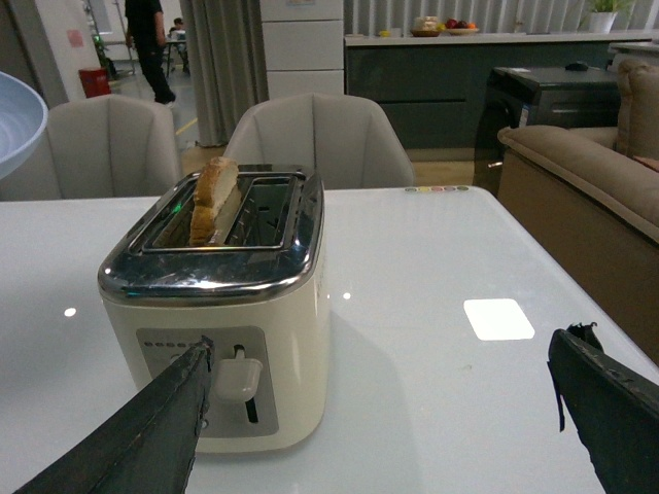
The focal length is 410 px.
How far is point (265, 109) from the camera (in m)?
1.009
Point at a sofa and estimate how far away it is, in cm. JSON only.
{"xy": [587, 165], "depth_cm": 120.2}
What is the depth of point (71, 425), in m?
0.391
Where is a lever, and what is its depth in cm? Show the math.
Pixel: (239, 376)
Edges: (217, 372), (257, 382)
Apparent span = √((257 − 217)² + (382 − 372)²) = 41 px
Real span ≈ 2.6 cm
Distance from the camera = focal length × real span ÷ apparent span = 410 × 2.6 ÷ 41 = 26.0 cm
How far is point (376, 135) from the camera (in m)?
0.985
